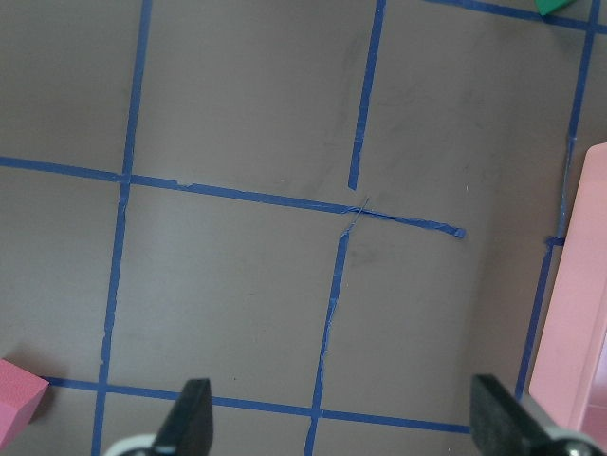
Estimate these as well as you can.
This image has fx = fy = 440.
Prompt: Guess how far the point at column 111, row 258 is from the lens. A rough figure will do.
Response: 479 mm

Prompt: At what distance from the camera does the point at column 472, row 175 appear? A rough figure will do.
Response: 490 mm

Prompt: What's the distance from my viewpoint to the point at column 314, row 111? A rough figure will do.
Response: 475 mm

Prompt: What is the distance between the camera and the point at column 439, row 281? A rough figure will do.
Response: 500 mm

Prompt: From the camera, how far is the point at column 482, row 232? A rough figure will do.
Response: 497 mm

